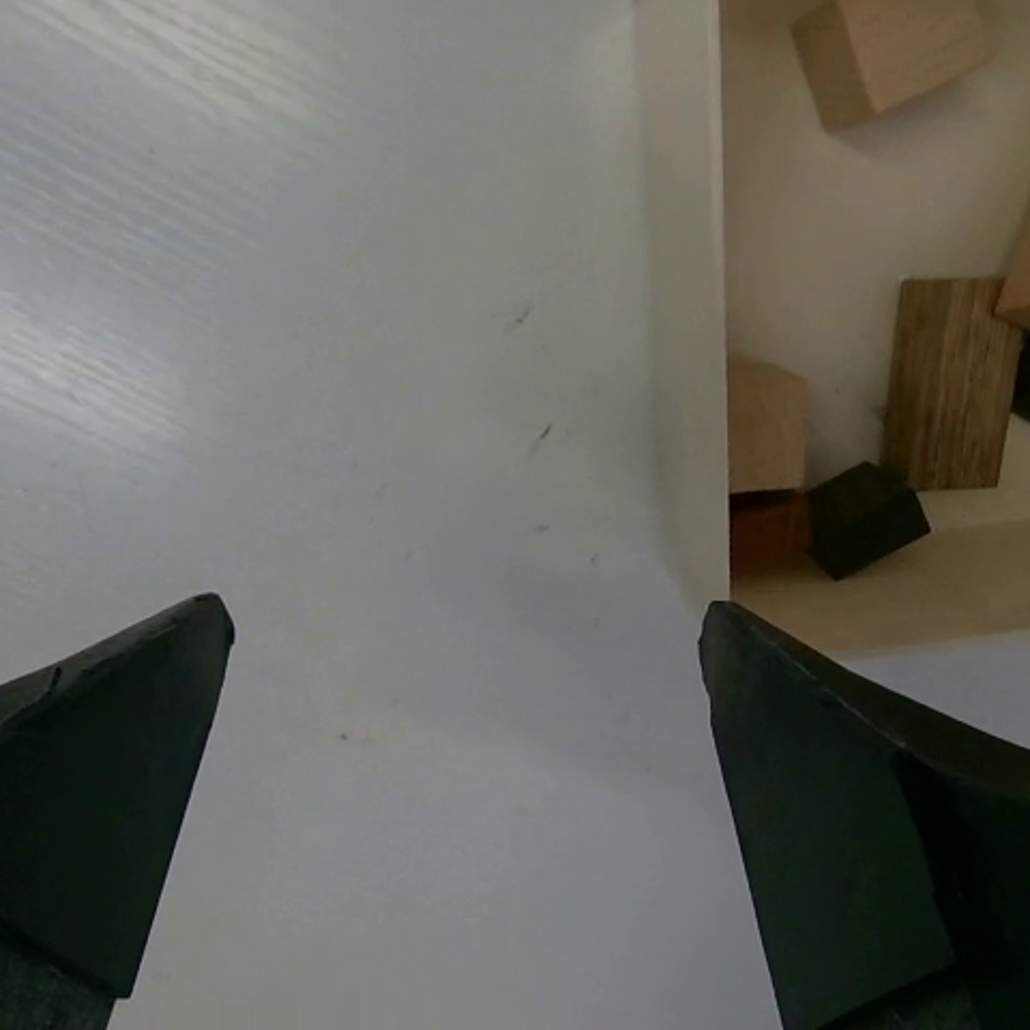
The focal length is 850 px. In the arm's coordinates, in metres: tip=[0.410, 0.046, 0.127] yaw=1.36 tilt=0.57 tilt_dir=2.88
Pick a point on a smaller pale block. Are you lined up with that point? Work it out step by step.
Smaller pale block: at (872, 54)
Where the gripper would land: (466, 458)
Error right in the image ≈ 0.098 m
Error up in the image ≈ 0.107 m
Image right, in the arm's axes = (cos(yaw), sin(yaw)) = (cos(1.36), sin(1.36)) = (0.209, 0.978)
Image up, in the arm's axes = (-sin(yaw), cos(yaw)) = (-0.978, 0.209)
Move = error right × image right + error up × image up = 0.098 × (0.209, 0.978) + 0.107 × (-0.978, 0.209) = (-0.084, 0.118) m
New position = tip + move = (0.410, 0.046) + (-0.084, 0.118) = (0.326, 0.164) m
Distance to move = √((-0.084)² + 0.118²) = 0.145 m
Lined up (within 0.02 m)? 0.145 ≥ 0.02, so no
